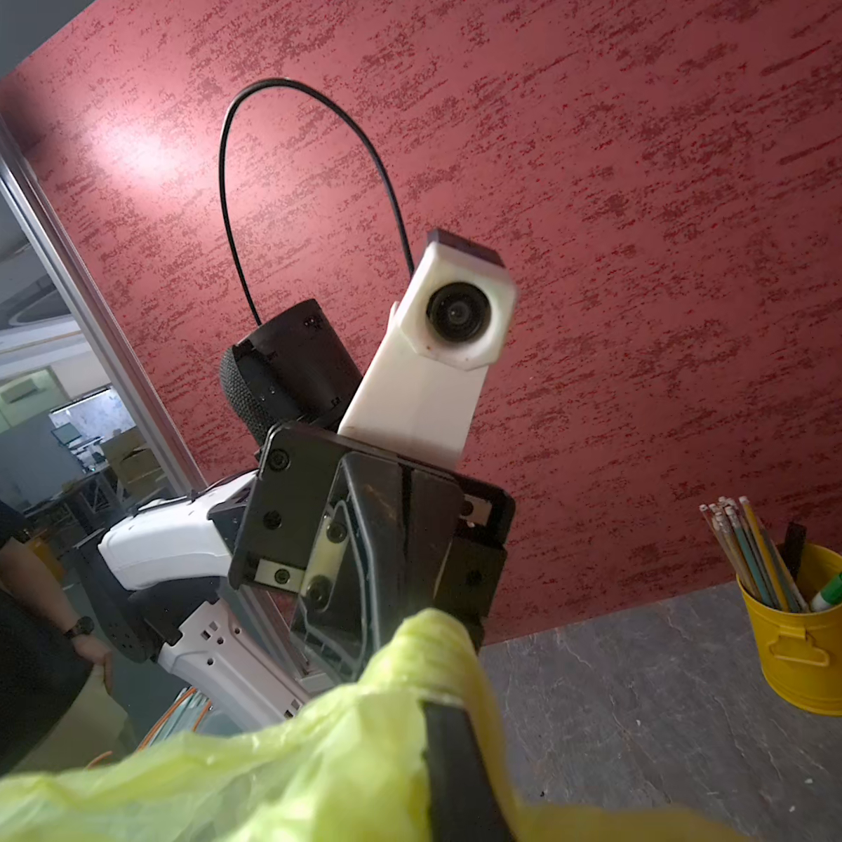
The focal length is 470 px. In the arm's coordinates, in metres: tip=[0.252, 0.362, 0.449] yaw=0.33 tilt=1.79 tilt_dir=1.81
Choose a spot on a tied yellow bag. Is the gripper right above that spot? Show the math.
Tied yellow bag: pixel (351, 758)
Spot straight below the gripper: below the picture
Gap right in the picture ≈ -0.006 m
Gap up in the picture ≈ -0.023 m, after correcting for the viewing angle (in raw pixels, the point is above the landing spot)
Picture right, in the arm's axes = (cos(yaw), sin(yaw)) = (cos(0.33), sin(0.33)) = (0.946, 0.324)
Picture up, in the arm's axes = (-sin(yaw), cos(yaw)) = (-0.324, 0.946)
Move = gap right · picture right + gap up · picture up = -0.006 · (0.946, 0.324) + (-0.023) · (-0.324, 0.946) = (0.002, -0.024) m
Goal = tip + move = (0.252, 0.362) + (0.002, -0.024) = (0.254, 0.338) m
Length of the move = √(0.002² + (-0.024)²) = 0.024 m
Lined up (within 0.02 m)? 0.024 ≥ 0.02, so no
